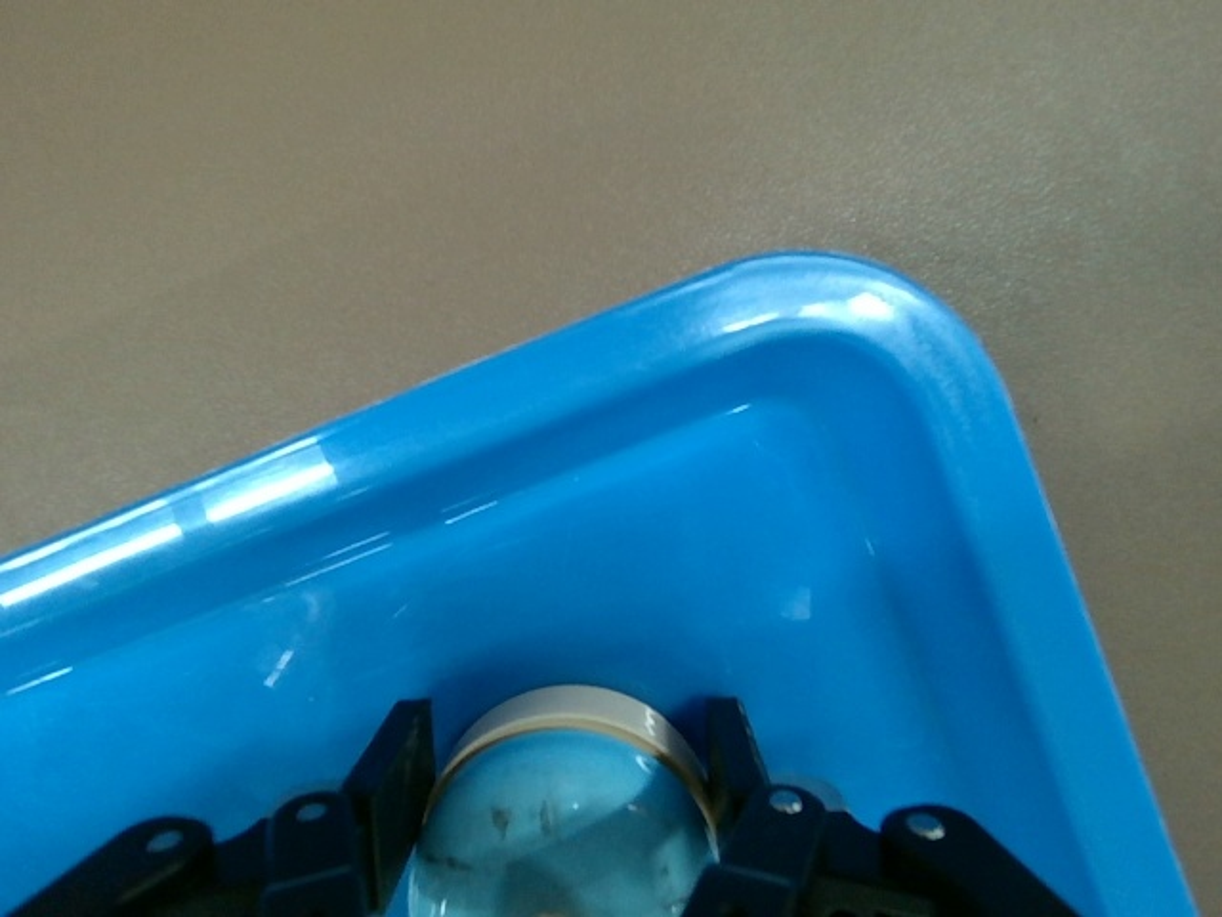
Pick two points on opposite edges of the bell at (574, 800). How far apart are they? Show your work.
Real span ≈ 5.1 cm
Edge pixels: (430, 800), (707, 800)
Apparent span = 707 - 430 = 277 px
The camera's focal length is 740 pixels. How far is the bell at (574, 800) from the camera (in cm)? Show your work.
Distance from the camera = focal length × real span / apparent span = 740 × 5.1 / 277 = 13.6 cm
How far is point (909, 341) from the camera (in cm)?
12.0
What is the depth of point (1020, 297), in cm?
15.2
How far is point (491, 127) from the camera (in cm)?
15.6
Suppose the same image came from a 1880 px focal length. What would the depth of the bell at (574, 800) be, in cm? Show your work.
Distance from the camera = focal length × real span / apparent span = 1880 × 5.1 / 277 = 34.6 cm
